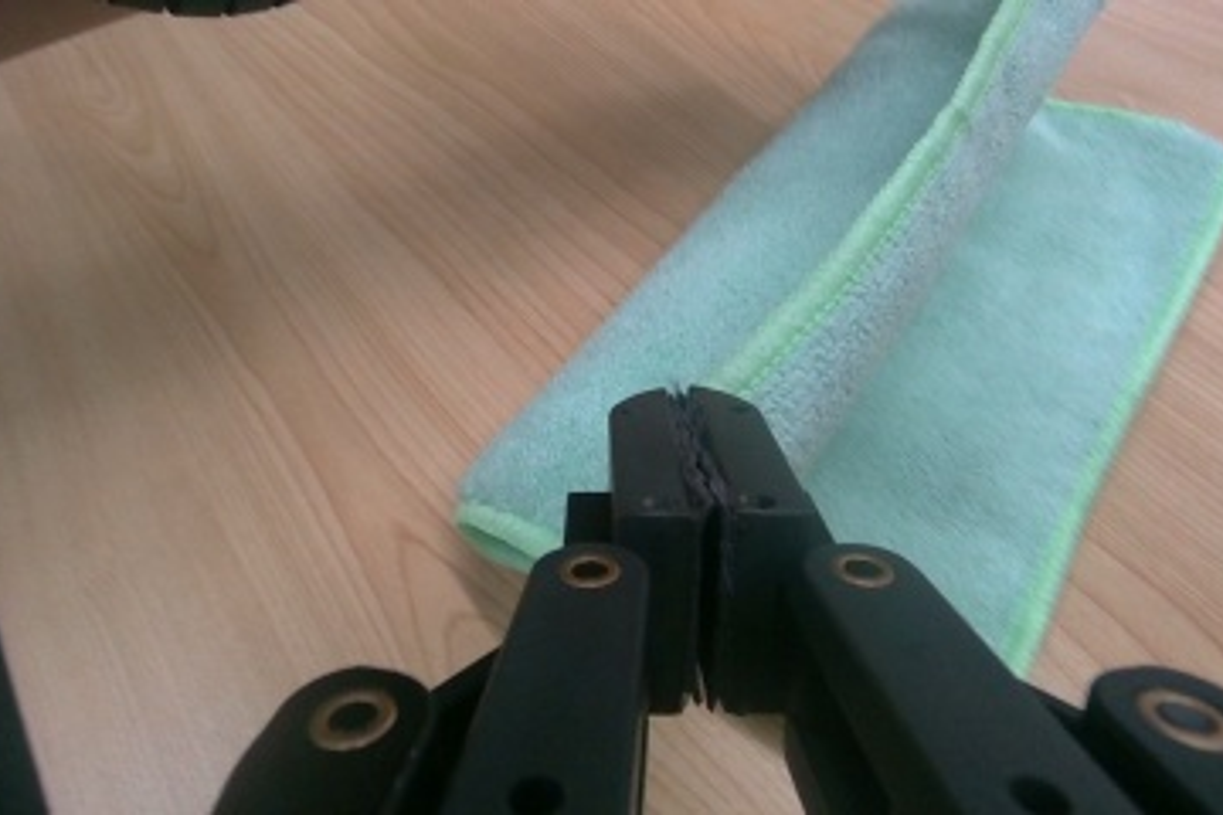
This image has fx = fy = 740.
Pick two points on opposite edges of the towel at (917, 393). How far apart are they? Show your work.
Real size ~ 14.2 cm
Opposite edges: (713, 207), (1074, 536)
Size in the image = sqrt((1074 - 713)**2 + (536 - 207)**2) = 488 px
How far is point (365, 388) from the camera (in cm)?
22.8
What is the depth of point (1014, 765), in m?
0.048
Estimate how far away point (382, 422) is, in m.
0.220
